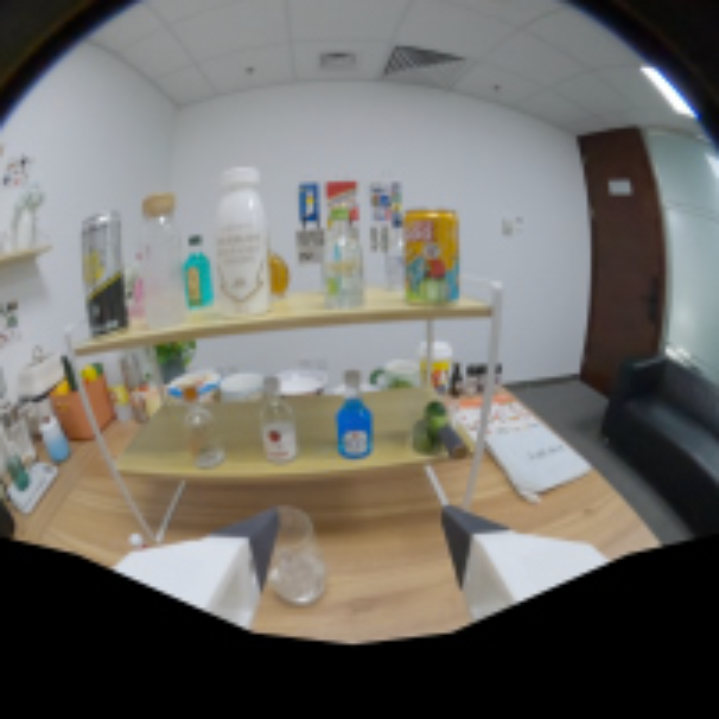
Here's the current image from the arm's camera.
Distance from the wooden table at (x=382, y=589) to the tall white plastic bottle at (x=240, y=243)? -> Around 0.425 m, point to point.
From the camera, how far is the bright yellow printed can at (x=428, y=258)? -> It's roughly 0.267 m from the lens.
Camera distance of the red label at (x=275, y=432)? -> 0.321 m from the camera.
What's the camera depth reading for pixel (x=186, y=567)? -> The depth is 0.063 m.
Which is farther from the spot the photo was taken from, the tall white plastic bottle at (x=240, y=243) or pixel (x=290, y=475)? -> Pixel (x=290, y=475), I'd say.
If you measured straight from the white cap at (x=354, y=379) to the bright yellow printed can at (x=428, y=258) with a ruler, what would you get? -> Roughly 0.145 m.
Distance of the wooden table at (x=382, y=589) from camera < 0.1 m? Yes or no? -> No
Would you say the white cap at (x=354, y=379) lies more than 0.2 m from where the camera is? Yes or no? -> Yes
